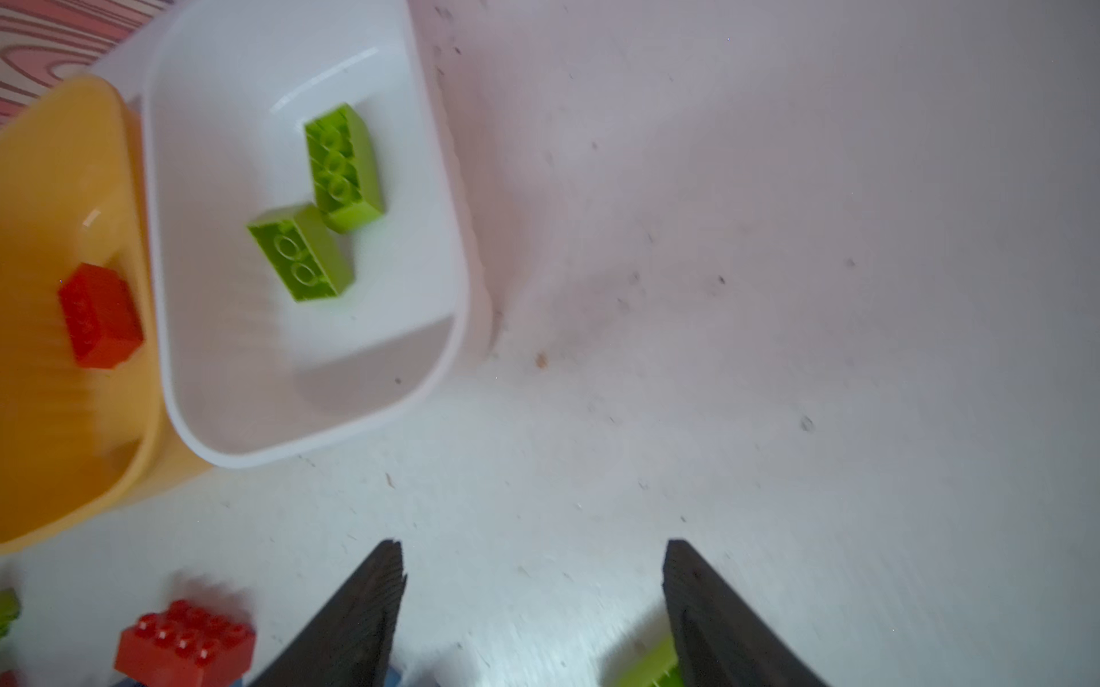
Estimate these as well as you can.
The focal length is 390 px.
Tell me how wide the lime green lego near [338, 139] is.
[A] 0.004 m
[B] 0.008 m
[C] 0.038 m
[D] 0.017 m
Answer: C
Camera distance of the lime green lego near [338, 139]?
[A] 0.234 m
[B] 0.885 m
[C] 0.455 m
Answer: A
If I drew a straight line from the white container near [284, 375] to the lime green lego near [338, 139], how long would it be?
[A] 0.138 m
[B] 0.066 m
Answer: A
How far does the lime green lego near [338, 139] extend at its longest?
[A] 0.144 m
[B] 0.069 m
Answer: B
